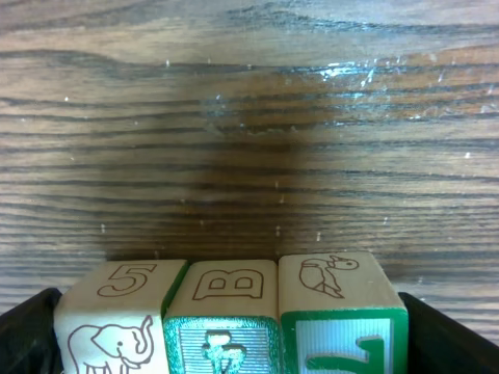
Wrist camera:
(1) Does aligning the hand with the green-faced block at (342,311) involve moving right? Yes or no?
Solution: yes
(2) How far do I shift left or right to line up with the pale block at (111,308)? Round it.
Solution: 3 centimetres to the left, roughly.
